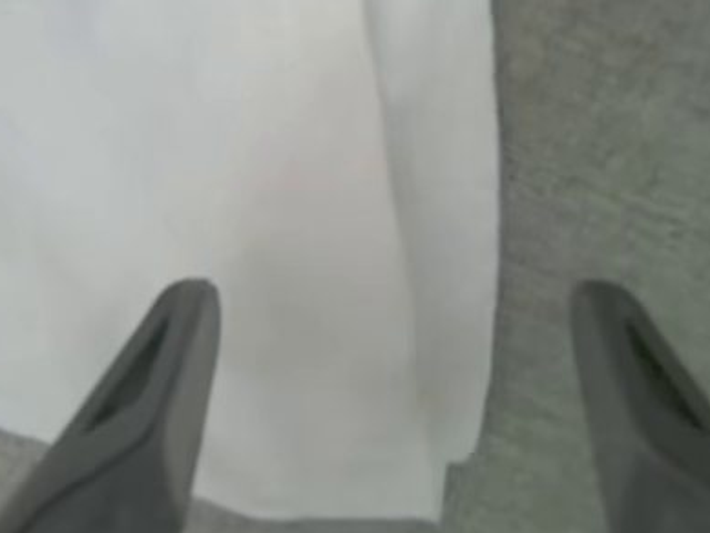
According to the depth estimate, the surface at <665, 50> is 106 millimetres from the camera.
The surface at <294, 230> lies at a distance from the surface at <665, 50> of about 51 millimetres.
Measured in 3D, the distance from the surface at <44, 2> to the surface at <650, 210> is 80 millimetres.
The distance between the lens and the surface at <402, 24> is 105 millimetres.
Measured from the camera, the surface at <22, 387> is 130 millimetres away.
